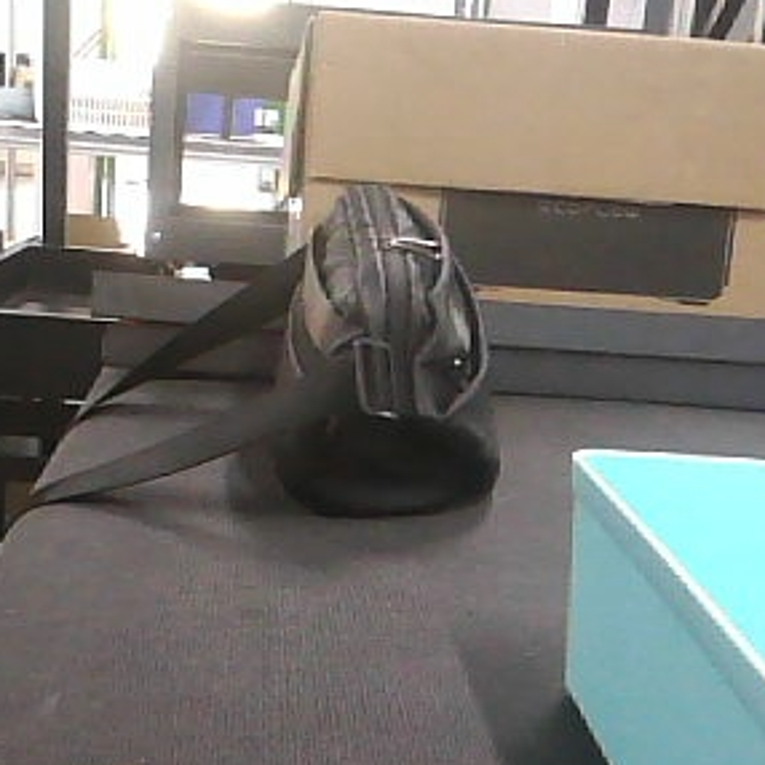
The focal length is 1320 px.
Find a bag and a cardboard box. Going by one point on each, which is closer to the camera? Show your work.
Bag: pixel (375, 415), depth ≈ 71.9 cm
Cardboard box: pixel (595, 167), depth ≈ 108.0 cm
Depths: 71.9 < 108.0
Closer: bag
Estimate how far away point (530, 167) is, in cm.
107.9
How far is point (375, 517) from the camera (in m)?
0.775
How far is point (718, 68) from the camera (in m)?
1.064
